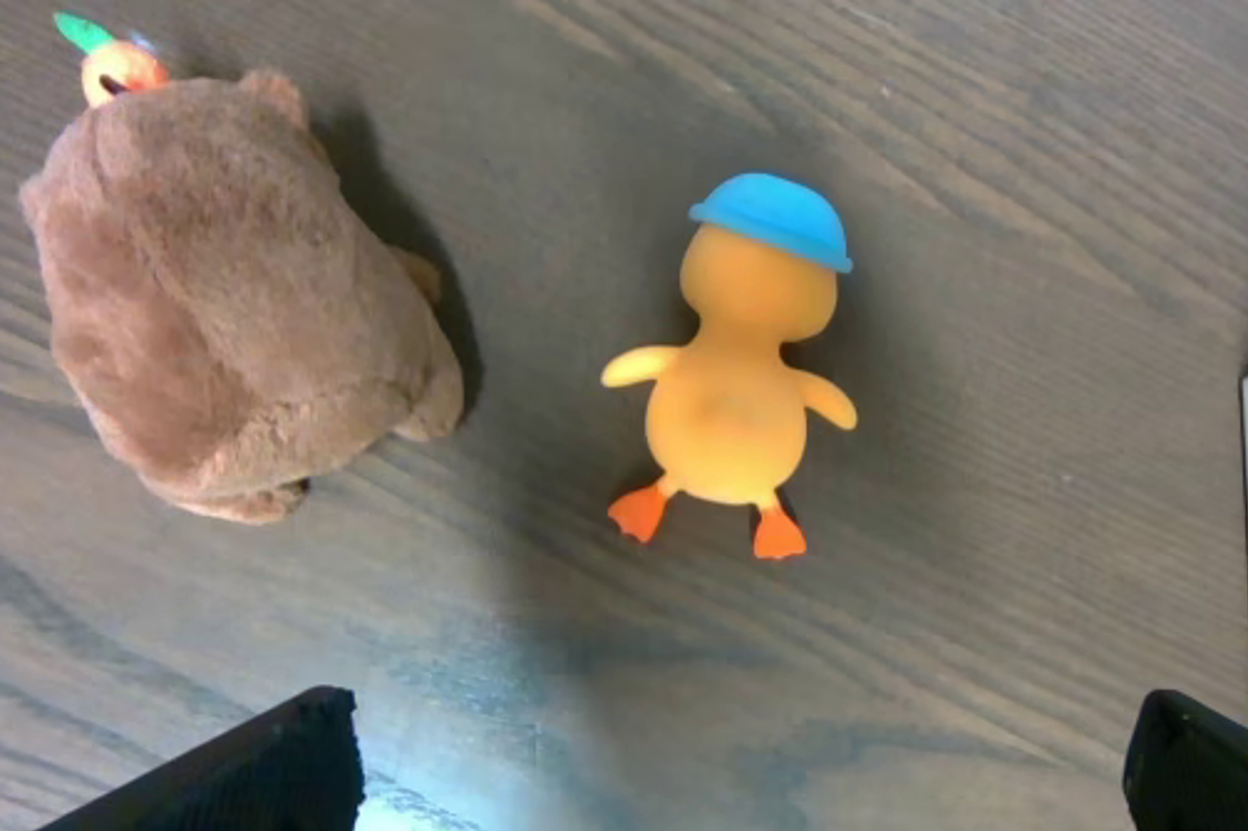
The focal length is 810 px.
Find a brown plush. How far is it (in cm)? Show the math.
Location: (256, 351)
Edges: (130, 92), (325, 469)
Apparent size = sqrt((325 - 130)**2 + (469 - 92)**2) = 424 px
Real size ~ 9.6 cm
Distance = focal length * real size / apparent size = 810 * 9.6 / 424 = 18.3 cm
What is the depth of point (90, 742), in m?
0.218
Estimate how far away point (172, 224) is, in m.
0.168
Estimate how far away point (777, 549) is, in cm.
26.0
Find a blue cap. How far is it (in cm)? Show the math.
Location: (757, 207)
Edges: (716, 191), (845, 237)
Apparent size = sqrt((845 - 716)**2 + (237 - 191)**2) = 137 px
Real size ~ 4.2 cm
Distance = focal length * real size / apparent size = 810 * 4.2 / 137 = 24.8 cm
